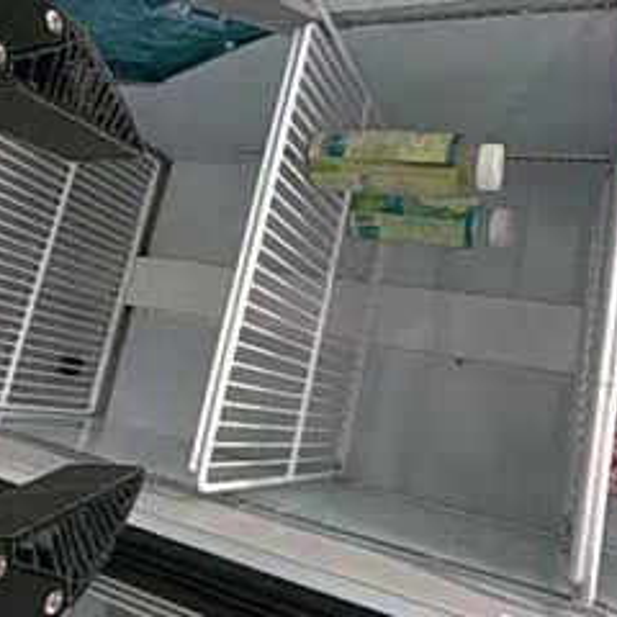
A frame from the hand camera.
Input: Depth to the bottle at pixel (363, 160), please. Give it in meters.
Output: It's 0.507 m away.
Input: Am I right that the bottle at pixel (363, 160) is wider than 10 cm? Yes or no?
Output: No.
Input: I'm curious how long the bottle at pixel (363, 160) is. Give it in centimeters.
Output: About 17.5 cm.
